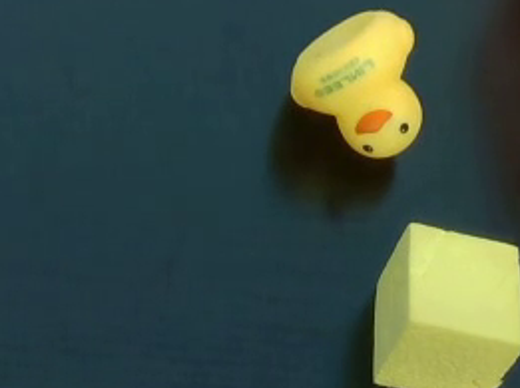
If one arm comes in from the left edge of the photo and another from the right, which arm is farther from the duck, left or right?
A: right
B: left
B
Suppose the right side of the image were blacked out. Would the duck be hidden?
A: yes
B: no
A
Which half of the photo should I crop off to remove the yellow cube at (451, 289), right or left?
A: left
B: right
B
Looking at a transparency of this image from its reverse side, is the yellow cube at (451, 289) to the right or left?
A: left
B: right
A
